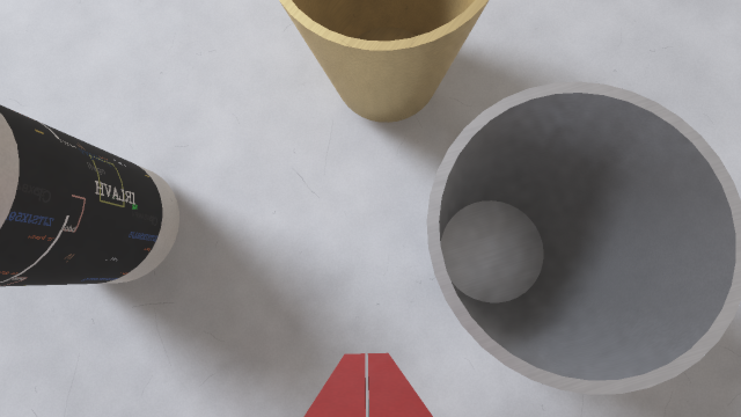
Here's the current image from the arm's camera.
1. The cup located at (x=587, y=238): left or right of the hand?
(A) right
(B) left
(A) right
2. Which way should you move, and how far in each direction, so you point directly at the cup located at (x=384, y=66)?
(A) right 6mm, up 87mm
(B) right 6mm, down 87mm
(A) right 6mm, up 87mm
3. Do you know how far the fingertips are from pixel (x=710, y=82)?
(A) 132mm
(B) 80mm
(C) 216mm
(C) 216mm
